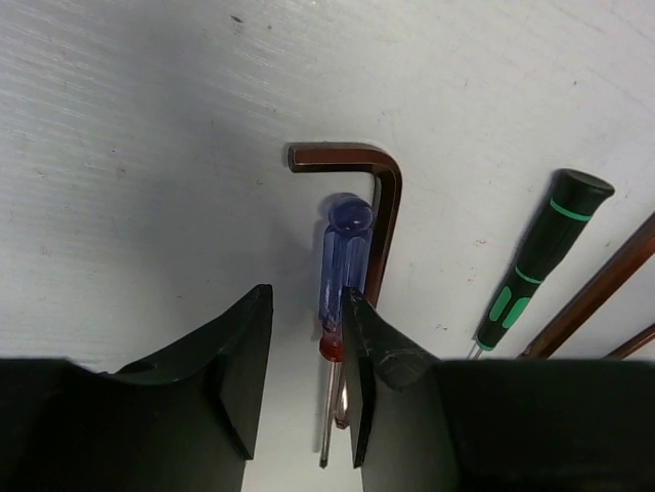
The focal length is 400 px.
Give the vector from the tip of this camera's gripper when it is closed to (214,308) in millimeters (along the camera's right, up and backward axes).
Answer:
(-35, -6, -6)

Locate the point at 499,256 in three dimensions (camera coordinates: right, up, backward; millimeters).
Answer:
(82, -3, -181)

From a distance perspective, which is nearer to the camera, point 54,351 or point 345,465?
point 54,351

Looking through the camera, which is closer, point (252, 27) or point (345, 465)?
point (252, 27)

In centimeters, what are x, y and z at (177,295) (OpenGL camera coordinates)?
(-5.2, -1.7, -14.8)

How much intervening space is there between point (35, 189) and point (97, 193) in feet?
0.053

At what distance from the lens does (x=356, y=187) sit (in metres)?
0.140

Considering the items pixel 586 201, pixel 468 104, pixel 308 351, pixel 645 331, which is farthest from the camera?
pixel 645 331

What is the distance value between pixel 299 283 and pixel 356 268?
0.025 meters

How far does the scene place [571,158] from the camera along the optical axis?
15.8cm

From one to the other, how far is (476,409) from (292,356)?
0.518ft

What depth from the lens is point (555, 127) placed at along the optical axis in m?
0.148

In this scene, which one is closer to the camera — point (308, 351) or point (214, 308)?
point (214, 308)

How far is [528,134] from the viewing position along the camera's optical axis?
147mm

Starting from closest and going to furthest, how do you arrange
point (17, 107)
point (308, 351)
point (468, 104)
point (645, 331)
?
1. point (17, 107)
2. point (468, 104)
3. point (308, 351)
4. point (645, 331)

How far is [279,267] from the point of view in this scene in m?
0.152

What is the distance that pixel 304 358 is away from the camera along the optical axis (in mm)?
187

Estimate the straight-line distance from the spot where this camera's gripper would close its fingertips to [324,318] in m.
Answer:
0.020

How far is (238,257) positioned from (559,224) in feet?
0.421

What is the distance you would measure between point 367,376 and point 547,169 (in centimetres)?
13.4

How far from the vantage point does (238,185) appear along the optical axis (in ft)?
0.423

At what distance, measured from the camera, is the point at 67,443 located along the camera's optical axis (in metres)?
0.035

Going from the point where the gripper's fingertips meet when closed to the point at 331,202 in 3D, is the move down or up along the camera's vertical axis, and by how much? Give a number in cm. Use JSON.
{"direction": "up", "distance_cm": 3.3}

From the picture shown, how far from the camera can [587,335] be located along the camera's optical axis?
245 mm

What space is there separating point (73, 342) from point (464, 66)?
0.166 m

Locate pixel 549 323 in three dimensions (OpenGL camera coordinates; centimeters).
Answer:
(12.9, -4.1, -22.5)

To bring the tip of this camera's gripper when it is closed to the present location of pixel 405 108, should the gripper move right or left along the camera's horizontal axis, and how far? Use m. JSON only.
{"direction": "right", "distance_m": 0.033}
